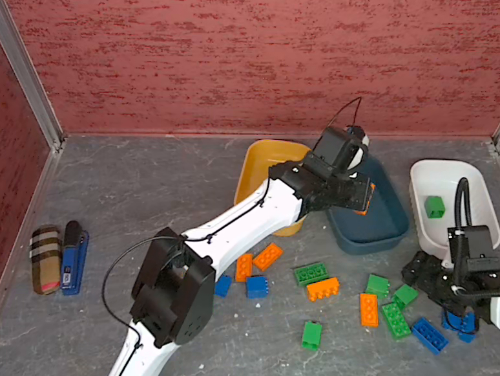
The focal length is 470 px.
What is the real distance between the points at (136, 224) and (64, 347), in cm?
29.5
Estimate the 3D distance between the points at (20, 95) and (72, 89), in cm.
11.7
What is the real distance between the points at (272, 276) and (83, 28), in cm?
67.6
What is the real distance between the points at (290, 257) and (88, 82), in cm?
64.5
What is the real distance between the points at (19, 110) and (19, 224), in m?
0.27
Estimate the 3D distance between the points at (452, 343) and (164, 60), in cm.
85.7
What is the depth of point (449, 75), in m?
1.12
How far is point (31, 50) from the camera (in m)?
1.07
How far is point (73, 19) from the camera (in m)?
1.01
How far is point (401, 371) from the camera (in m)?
0.86
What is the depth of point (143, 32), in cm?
102.6
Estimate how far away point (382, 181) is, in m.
1.10
